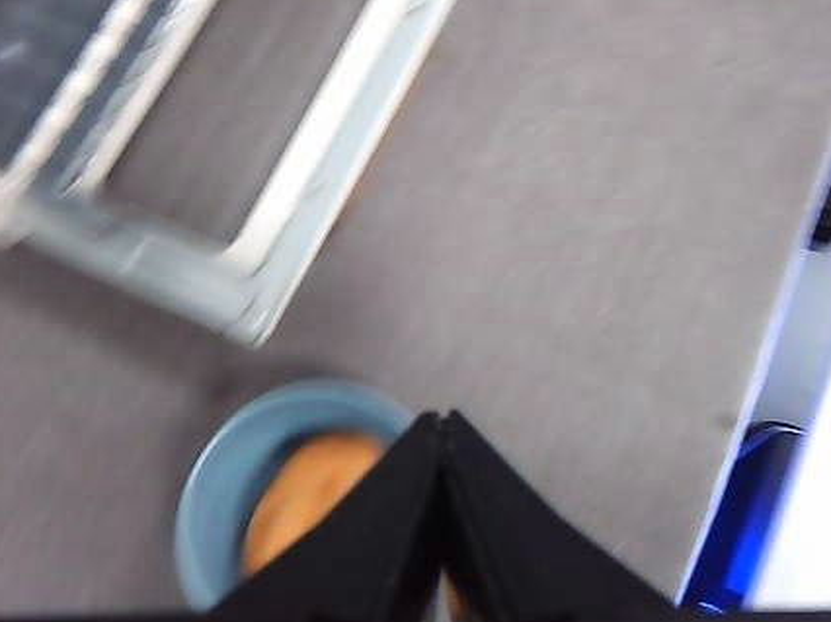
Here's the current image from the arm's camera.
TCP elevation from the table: 33.2 cm
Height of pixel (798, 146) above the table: 0.0 cm
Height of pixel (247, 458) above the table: 3.7 cm
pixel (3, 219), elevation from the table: 4.4 cm
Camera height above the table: 45.7 cm
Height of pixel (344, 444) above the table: 4.5 cm
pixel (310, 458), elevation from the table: 4.9 cm
